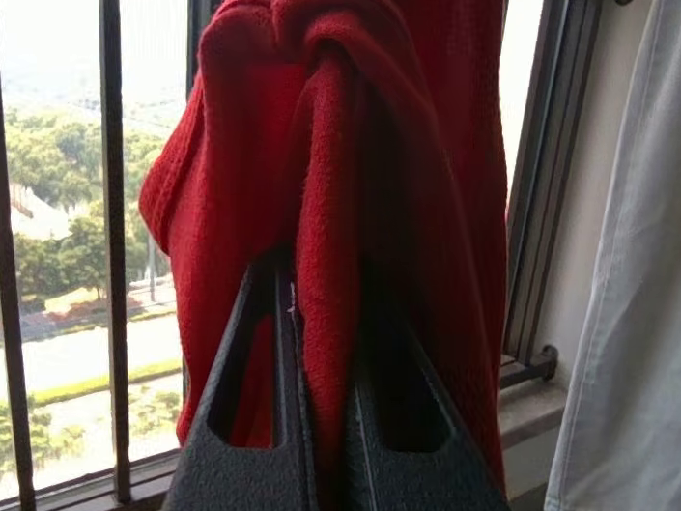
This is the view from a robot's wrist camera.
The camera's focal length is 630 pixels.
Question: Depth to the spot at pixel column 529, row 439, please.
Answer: Approximately 125.7 cm.

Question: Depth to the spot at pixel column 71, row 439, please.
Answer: Approximately 79.0 cm.

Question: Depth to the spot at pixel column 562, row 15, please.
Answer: Approximately 113.2 cm.

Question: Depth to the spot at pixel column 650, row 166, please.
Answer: Approximately 72.4 cm.

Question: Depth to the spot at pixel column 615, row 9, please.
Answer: Approximately 118.8 cm.

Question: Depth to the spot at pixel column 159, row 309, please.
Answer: Approximately 82.2 cm.

